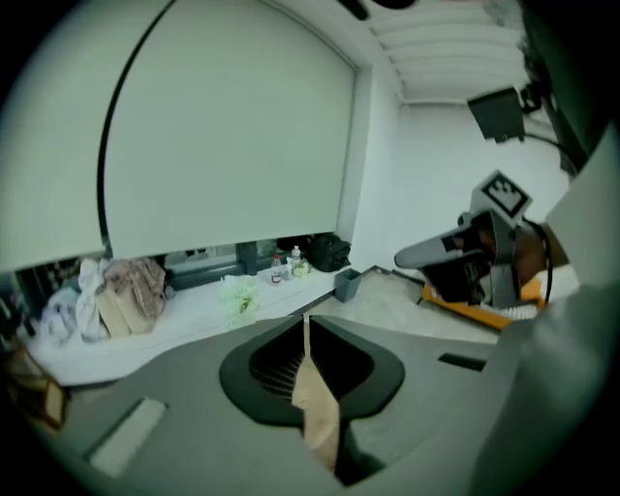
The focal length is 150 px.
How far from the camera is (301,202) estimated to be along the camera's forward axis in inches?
44.84

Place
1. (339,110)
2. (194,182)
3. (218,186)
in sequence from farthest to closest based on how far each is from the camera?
(339,110) > (218,186) > (194,182)

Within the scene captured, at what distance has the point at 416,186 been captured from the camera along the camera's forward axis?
171.9cm

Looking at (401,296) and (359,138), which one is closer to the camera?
(359,138)

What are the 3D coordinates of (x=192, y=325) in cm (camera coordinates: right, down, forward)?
(-62.0, 43.2, 60.2)

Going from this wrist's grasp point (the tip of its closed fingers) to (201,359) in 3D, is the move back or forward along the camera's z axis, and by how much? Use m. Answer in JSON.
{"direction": "back", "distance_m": 0.060}

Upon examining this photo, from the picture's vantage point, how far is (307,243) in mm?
1745

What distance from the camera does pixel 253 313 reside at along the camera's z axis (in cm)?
44.5

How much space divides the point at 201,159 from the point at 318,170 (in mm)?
864

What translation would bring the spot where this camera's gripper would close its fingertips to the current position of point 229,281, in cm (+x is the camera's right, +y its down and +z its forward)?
(-24.2, 5.3, 28.5)

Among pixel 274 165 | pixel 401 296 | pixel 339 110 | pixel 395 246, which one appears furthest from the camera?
pixel 395 246

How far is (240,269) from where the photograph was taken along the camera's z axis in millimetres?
1069

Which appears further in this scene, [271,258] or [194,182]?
[271,258]

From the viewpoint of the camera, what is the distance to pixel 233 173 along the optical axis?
73.7cm

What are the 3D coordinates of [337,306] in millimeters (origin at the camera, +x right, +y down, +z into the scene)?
(297, 623, 1408)

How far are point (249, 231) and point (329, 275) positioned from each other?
2.716 ft

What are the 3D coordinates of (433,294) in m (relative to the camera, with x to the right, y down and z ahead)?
(1.312, 0.511, 1.218)

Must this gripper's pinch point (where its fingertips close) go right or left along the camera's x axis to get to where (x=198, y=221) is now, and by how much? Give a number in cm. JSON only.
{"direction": "left", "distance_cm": 60.8}

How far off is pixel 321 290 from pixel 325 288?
5.6 centimetres

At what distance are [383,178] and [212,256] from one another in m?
2.053

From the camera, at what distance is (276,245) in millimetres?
1675

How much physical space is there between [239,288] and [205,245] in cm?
55.1

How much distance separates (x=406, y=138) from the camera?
5.394 ft

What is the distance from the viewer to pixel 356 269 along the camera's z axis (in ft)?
5.751

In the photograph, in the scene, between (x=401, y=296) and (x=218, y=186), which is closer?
(x=218, y=186)

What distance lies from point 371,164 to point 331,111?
643 mm

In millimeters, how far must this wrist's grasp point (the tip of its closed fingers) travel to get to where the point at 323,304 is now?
1431
